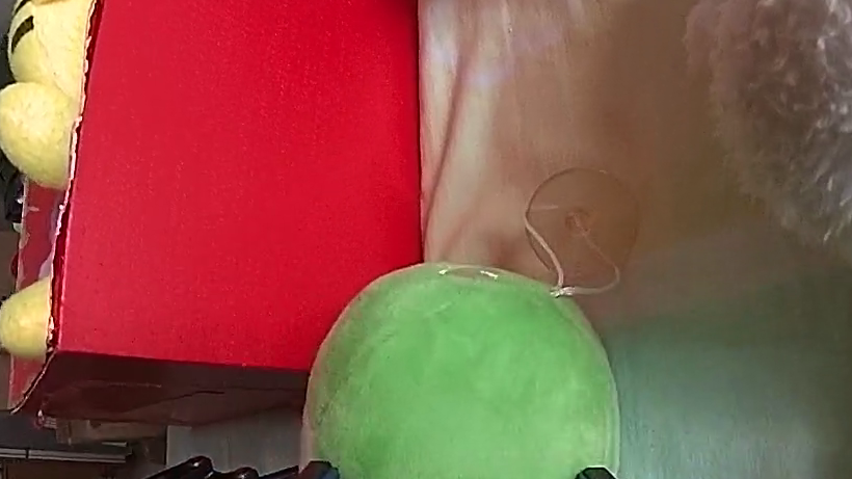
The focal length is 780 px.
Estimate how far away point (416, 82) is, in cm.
30.0
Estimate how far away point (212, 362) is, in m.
0.230
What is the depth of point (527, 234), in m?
0.233
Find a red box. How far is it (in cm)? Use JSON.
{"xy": [241, 187], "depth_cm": 24.7}
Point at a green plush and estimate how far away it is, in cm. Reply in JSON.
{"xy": [460, 394], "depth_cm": 13.3}
